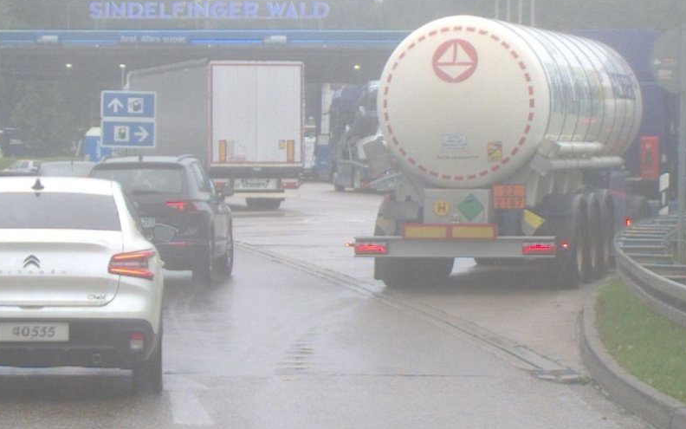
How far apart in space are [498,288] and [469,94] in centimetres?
230

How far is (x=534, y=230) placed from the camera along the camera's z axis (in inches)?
1381

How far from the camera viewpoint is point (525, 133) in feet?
115

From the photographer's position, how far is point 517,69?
35.1m

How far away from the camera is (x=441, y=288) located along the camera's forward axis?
3510 centimetres

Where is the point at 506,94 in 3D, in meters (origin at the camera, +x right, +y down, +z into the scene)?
(1.93, -1.40, 35.13)

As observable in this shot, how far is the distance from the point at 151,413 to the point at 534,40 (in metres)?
16.7

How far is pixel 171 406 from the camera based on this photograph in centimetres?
1959

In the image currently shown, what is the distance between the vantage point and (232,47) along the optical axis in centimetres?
7815

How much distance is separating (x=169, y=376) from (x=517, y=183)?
51.9ft

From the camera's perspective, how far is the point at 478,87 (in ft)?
115

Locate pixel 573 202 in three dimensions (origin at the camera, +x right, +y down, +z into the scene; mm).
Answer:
(2717, -139, 35106)

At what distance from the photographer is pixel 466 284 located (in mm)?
35147

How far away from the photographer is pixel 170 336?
19324mm

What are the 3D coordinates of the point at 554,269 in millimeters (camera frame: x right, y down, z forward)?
(2495, 637, 35119)
